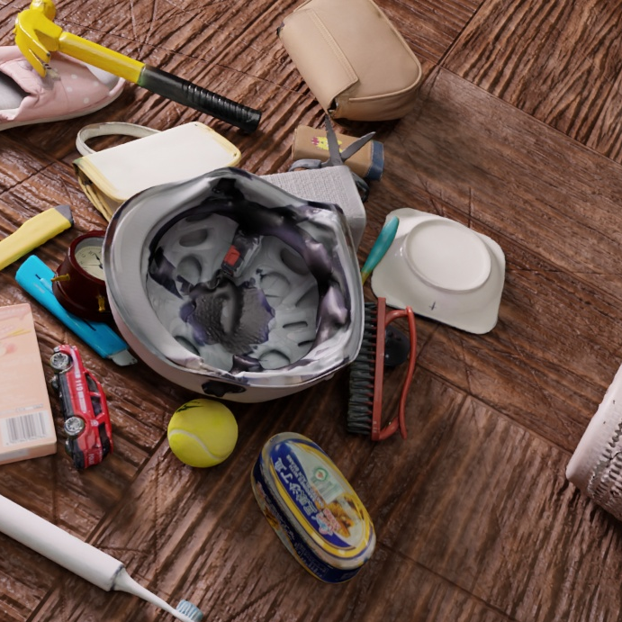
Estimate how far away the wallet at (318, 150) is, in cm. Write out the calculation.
Edge pixels: (292, 142), (384, 162)
Real size across the line of sight ≈ 11.8 cm
Size in the image = √((384 − 292)² + (162 − 142)²) = 94 px
Focal length ≈ 830 px
Depth = focal length × real size ÷ size in the image = 830 × 11.8 ÷ 94 = 104.2 cm
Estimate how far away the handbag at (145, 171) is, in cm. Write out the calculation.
Edge pixels: (86, 196), (225, 137)
Real size across the line of sight ≈ 17.4 cm
Size in the image = √((225 − 86)² + (196 − 137)²) = 151 px
Depth = focal length × real size ÷ size in the image = 830 × 17.4 ÷ 151 = 95.6 cm
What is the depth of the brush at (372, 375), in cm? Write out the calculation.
Edge pixels: (382, 297), (363, 435)
Real size across the line of sight ≈ 14.5 cm
Size in the image = √((382 − 363)² + (435 − 297)²) = 139 px
Depth = focal length × real size ÷ size in the image = 830 × 14.5 ÷ 139 = 86.6 cm
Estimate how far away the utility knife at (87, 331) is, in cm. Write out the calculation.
Edge pixels: (22, 263), (129, 365)
Real size across the line of sight ≈ 15.1 cm
Size in the image = √((129 − 22)² + (365 − 263)²) = 148 px
Depth = focal length × real size ÷ size in the image = 830 × 15.1 ÷ 148 = 84.7 cm
